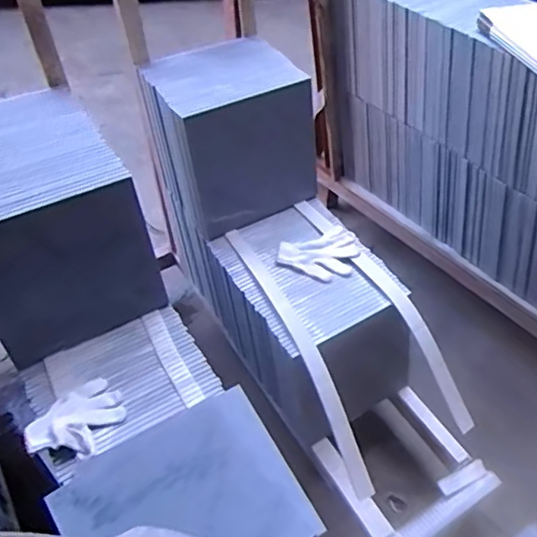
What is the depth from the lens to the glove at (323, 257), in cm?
129.5
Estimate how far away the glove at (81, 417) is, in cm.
101.2
